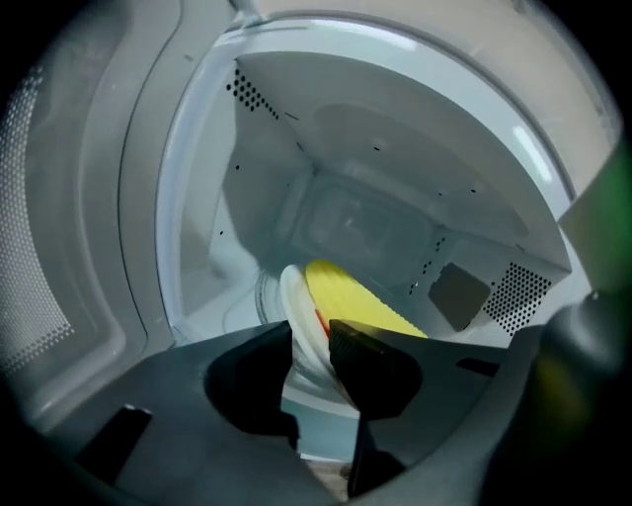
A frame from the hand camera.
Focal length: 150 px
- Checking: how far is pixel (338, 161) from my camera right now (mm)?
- Around 202 mm.
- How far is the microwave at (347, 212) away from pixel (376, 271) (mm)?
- Around 127 mm.
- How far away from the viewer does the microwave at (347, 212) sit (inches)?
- Around 10.5 in.
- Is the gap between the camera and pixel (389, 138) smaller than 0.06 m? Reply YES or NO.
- NO.
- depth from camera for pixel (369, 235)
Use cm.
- Around 27.1 cm.
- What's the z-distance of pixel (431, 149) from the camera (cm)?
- Around 10.0 cm.
